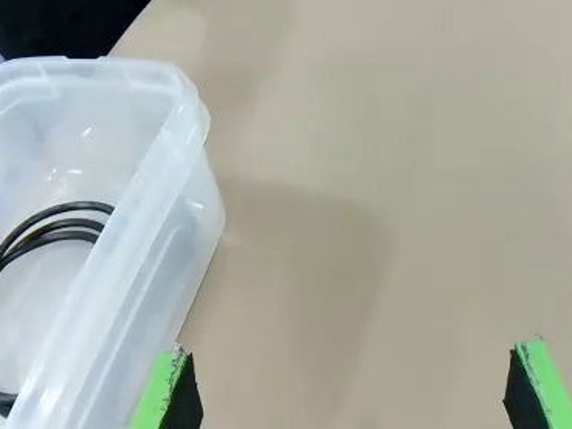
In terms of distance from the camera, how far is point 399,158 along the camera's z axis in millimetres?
373

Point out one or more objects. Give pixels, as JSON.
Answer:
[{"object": "clear plastic bin", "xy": [155, 132]}]

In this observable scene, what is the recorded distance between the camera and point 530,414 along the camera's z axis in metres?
0.11

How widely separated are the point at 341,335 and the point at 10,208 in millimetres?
273

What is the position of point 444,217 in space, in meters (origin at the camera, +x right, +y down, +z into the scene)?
(0.097, 0.002, 0.338)

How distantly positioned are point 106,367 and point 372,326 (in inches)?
5.78

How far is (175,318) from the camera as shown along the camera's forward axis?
32.9 centimetres

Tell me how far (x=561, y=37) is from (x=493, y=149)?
140mm

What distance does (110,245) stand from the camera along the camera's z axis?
245 mm

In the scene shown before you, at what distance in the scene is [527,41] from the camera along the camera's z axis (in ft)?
1.34

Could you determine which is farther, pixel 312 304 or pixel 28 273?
pixel 28 273

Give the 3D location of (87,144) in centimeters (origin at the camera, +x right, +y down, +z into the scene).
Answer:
(-14.9, -5.1, 40.1)

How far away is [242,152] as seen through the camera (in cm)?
41.2

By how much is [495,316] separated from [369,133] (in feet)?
0.53

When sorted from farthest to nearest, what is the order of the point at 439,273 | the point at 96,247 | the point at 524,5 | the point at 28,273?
the point at 524,5 > the point at 28,273 > the point at 439,273 > the point at 96,247

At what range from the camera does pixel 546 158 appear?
0.34 meters

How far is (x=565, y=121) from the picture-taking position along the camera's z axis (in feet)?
1.17

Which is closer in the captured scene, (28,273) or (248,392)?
(248,392)
